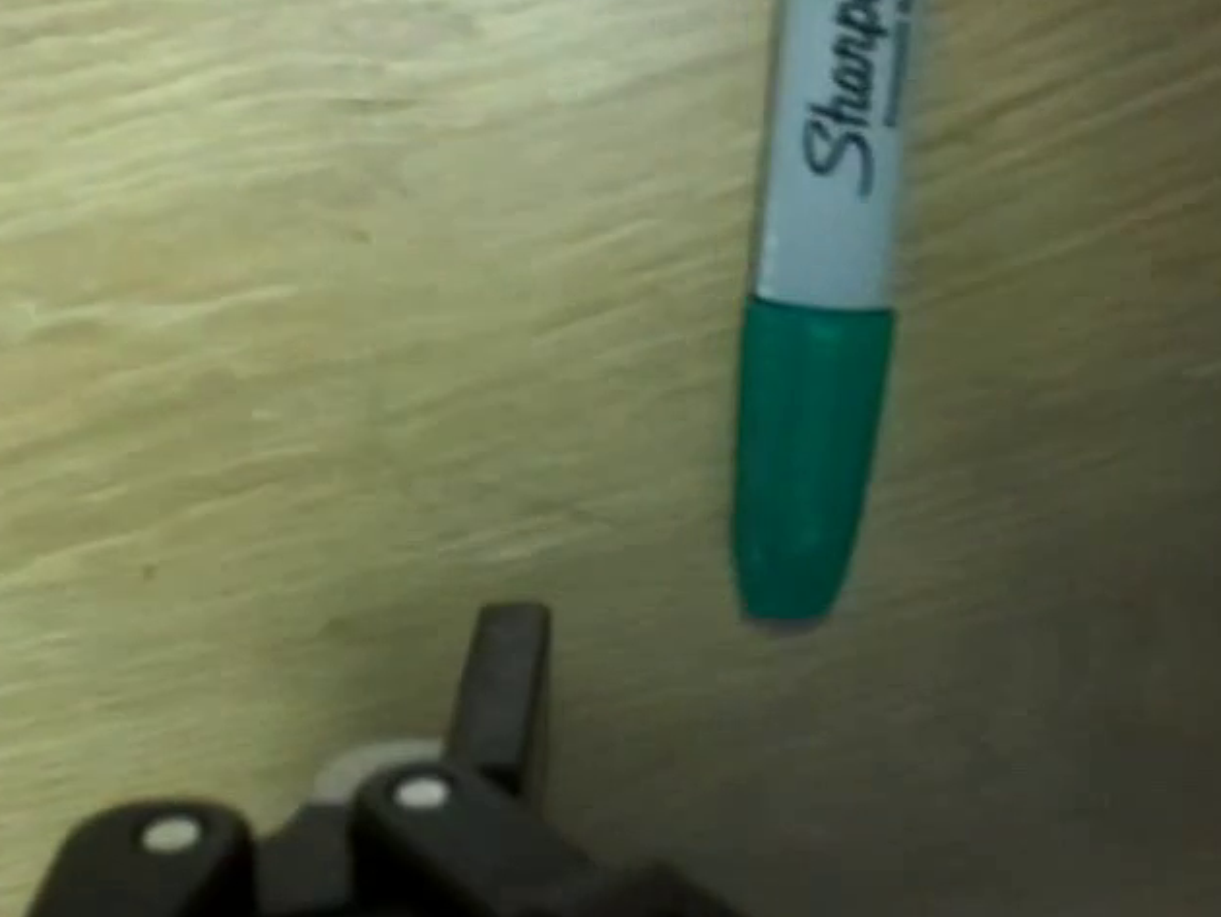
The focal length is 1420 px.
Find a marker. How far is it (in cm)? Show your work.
Location: (834, 220)
Opposite edges: (756, 218), (895, 233)
Size in the image = √((895 - 756)² + (233 - 218)²) = 140 px
Real size ≈ 2.0 cm
Distance from the camera = focal length × real size / size in the image = 1420 × 2.0 / 140 = 20.3 cm
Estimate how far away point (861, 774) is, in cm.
25.8
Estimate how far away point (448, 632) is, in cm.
23.8
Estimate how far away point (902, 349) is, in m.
0.229
